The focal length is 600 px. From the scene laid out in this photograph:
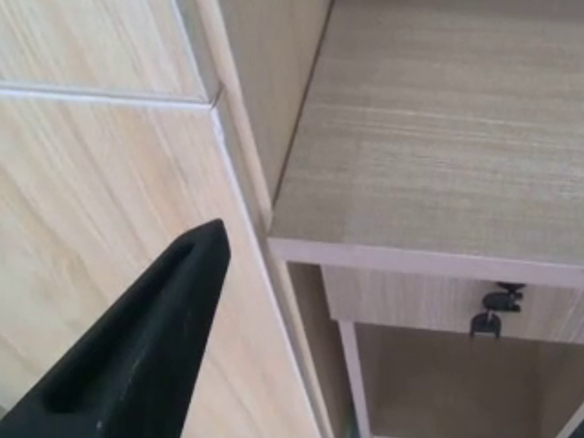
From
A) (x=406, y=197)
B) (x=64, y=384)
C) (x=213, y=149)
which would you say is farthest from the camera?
(x=406, y=197)

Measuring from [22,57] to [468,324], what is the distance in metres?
0.357

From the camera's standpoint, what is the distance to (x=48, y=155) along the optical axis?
0.397 meters

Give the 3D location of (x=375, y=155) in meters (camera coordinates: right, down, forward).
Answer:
(0.064, -0.047, 0.446)

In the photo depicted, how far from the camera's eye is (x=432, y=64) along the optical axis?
501 millimetres

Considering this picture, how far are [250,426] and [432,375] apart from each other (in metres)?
0.308

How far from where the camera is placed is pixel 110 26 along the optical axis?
12.01 inches

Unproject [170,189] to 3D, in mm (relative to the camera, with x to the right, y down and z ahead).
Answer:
(-74, -18, 400)

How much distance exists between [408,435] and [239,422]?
0.873ft

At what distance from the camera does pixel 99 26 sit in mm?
307

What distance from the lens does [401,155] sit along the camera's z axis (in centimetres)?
44.3

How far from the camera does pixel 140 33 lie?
0.998ft

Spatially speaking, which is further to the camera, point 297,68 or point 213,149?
point 297,68

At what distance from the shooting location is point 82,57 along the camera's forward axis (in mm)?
326

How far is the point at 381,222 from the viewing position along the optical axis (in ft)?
1.341

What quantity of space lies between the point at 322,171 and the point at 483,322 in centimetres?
16.9

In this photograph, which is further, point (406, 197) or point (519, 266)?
point (406, 197)
